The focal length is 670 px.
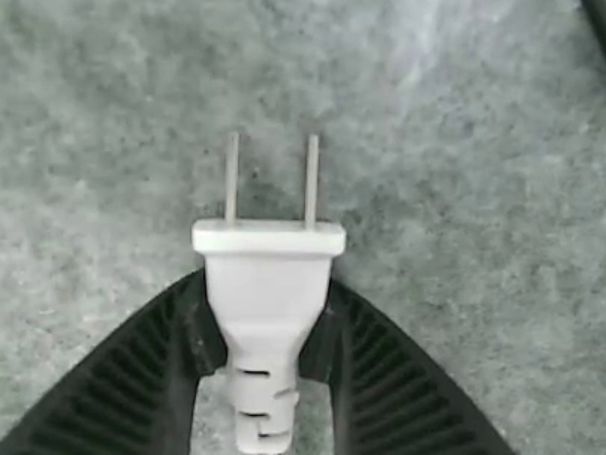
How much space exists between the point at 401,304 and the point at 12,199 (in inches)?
2.74

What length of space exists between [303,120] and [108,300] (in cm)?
4.7

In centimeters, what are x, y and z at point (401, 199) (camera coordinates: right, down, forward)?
(1.7, -0.5, 11.7)

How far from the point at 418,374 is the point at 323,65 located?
5.1cm

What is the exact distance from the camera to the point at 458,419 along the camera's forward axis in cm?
8.9

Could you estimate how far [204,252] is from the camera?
4.21 inches

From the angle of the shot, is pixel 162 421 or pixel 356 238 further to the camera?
pixel 356 238

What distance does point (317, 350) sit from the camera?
0.112m

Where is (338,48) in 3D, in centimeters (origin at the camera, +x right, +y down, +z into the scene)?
(0.6, -2.9, 10.8)

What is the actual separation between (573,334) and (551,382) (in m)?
0.010

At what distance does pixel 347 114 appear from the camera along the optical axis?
11.2 cm

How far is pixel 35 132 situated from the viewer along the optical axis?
111 millimetres

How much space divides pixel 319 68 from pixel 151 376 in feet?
0.178

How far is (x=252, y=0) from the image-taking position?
105 millimetres

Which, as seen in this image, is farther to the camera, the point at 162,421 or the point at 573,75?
the point at 573,75

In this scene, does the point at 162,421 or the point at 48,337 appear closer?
the point at 162,421

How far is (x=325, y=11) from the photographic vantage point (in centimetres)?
10.6

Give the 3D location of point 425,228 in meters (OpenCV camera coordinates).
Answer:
(0.022, 0.000, 0.119)

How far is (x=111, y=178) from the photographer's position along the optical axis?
113 millimetres

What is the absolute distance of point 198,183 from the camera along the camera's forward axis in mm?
114

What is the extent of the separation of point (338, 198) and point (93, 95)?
0.044 m
